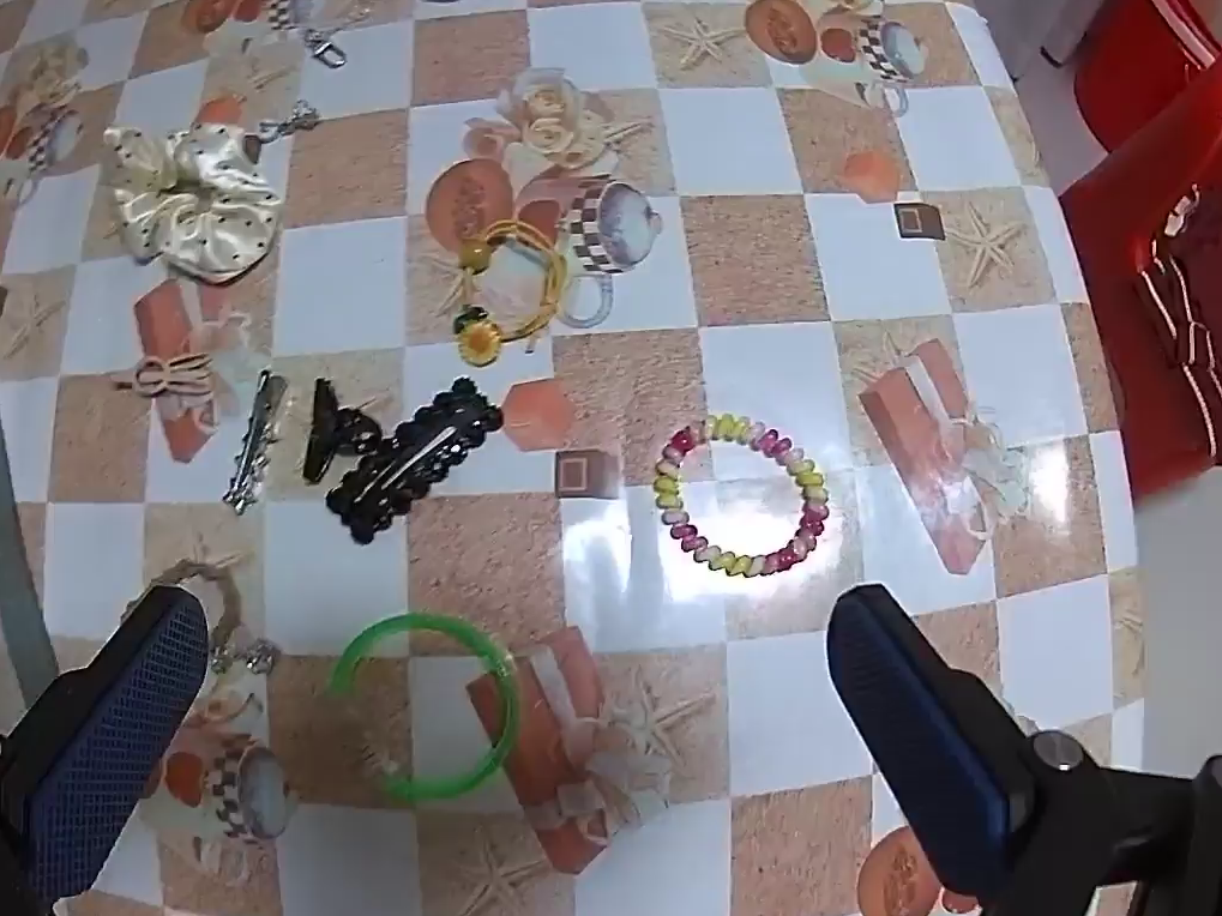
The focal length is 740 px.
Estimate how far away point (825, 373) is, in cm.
30.4
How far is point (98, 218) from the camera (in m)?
0.365
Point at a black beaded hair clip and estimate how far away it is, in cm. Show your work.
Location: (398, 472)
Opposite edges: (342, 520), (484, 397)
Size in pixels = sqrt((484 - 342)^2 + (520 - 397)^2) = 188 px
Real size ≈ 7.9 cm
Depth = focal length * real size / size in pixels = 740 * 7.9 / 188 = 31.1 cm
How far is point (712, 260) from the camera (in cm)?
32.4
